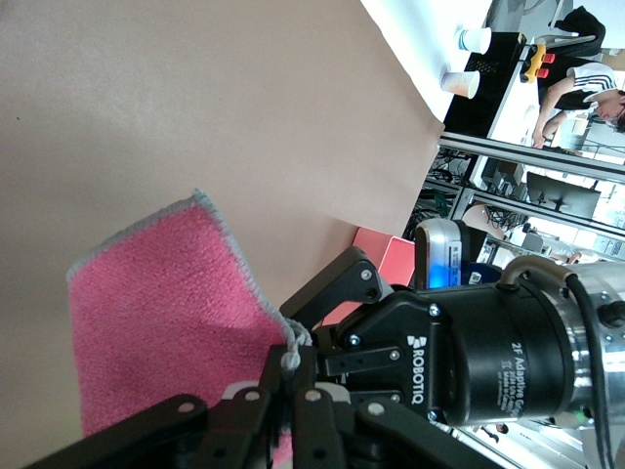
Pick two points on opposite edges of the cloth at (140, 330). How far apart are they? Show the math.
Real span ≈ 9.8 cm
Edge pixels: (76, 365), (250, 273)
Span in pixels = √((250 - 76)² + (365 - 273)²) = 197 px
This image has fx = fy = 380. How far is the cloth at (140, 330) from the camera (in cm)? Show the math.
Distance = focal length × real span / span in pixels = 380 × 9.8 / 197 = 18.9 cm
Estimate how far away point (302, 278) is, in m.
0.872
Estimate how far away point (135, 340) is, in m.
0.183
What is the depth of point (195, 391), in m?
0.181
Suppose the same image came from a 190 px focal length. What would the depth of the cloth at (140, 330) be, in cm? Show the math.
Distance = focal length × real span / span in pixels = 190 × 9.8 / 197 = 9.5 cm
